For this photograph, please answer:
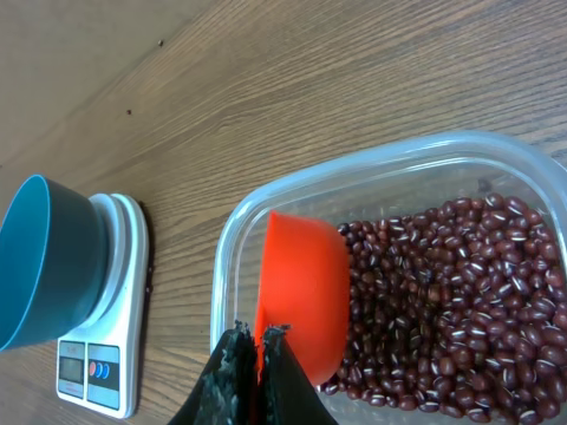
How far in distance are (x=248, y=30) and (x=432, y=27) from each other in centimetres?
19.2

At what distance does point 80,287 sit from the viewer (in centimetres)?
32.8

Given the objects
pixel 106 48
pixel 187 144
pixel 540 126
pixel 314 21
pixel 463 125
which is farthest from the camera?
pixel 106 48

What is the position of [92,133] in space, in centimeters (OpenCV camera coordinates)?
(-29.6, -12.2, 57.8)

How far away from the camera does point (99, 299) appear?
0.35m

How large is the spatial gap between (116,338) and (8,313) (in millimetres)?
135

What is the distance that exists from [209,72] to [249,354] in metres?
0.37

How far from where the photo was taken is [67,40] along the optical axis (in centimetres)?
49.6

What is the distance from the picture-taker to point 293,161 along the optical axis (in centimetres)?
28.9

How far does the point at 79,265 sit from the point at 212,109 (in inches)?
7.47

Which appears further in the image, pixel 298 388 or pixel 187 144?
pixel 187 144

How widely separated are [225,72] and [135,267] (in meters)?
0.21

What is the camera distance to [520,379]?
14.1cm

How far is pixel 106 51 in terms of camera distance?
1.692 feet

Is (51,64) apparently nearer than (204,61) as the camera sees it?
No

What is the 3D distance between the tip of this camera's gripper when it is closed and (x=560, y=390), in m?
0.10

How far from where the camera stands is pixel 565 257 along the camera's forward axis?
0.385 ft

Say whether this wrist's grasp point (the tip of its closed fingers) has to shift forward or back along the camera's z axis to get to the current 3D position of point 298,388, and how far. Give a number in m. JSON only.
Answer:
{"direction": "back", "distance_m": 0.030}

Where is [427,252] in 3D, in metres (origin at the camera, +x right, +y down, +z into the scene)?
(0.070, 0.019, 0.192)

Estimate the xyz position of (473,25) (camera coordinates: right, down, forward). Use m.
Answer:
(0.109, -0.108, 0.224)

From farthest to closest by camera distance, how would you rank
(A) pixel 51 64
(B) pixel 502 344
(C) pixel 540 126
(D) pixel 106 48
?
(A) pixel 51 64 → (D) pixel 106 48 → (C) pixel 540 126 → (B) pixel 502 344

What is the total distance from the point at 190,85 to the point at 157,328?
257 mm

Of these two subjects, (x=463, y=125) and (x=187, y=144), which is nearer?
(x=463, y=125)

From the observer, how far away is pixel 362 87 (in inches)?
10.40

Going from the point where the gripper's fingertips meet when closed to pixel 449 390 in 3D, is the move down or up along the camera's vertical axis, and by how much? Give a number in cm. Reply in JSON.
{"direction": "down", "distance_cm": 3.8}

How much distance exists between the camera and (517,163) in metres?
0.13

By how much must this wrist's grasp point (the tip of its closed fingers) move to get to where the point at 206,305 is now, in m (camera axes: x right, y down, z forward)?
(-0.059, 0.042, 0.220)
